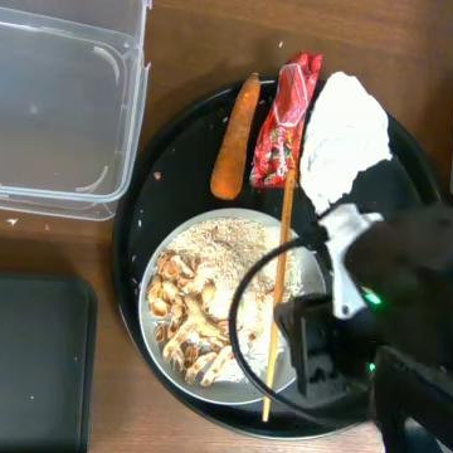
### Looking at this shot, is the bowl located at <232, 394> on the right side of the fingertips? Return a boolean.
True

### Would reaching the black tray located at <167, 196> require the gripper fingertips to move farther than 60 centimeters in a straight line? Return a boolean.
False

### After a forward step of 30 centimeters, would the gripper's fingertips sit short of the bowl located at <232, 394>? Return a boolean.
False

